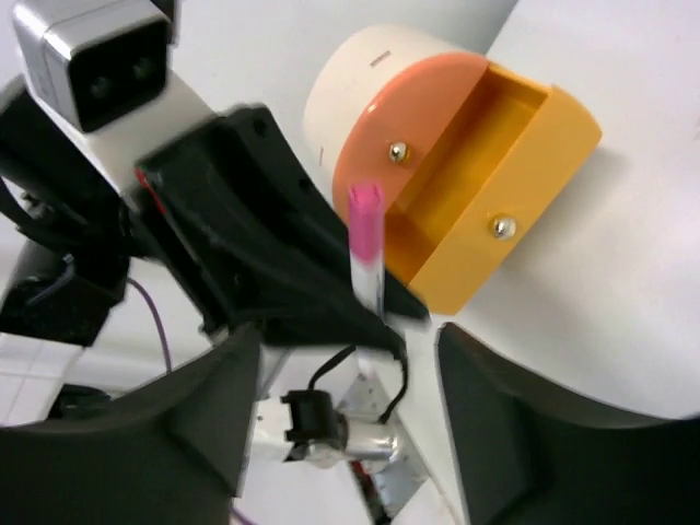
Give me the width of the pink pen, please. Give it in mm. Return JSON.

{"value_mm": 13}

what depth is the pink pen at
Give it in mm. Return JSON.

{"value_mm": 152}

